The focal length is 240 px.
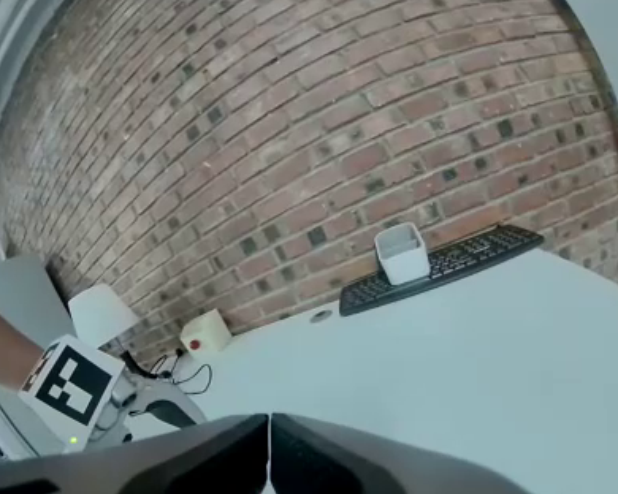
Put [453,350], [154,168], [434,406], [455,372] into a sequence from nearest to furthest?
[434,406]
[455,372]
[453,350]
[154,168]

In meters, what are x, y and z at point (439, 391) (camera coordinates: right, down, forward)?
(0.146, 0.146, 0.214)

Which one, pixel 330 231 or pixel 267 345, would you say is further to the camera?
pixel 330 231

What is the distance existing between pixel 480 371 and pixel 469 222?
44.1 centimetres

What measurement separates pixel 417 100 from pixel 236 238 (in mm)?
568

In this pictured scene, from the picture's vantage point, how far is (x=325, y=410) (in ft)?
0.831

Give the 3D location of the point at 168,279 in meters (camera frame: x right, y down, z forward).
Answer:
(-0.466, 0.095, 0.712)

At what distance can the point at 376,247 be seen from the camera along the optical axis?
598 millimetres

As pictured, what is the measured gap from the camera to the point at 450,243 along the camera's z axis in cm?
56.3

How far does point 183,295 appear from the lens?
71.5 centimetres

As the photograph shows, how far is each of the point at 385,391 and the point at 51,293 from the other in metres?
1.368

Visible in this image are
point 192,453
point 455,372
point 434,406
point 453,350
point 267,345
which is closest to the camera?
point 192,453

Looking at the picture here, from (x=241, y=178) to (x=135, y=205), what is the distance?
1.293 ft

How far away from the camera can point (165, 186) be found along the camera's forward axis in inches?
25.62

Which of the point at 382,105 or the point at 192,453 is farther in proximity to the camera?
the point at 382,105

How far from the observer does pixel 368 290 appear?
52.9cm

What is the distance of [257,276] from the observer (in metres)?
0.661

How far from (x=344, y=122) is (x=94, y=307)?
2.756 ft

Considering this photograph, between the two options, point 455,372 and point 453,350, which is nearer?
point 455,372

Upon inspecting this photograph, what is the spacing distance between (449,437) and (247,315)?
622 millimetres

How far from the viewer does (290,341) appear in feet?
1.627

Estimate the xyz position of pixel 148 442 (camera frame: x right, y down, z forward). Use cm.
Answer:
(-4.9, 5.8, 4.7)

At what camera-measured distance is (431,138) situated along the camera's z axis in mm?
536
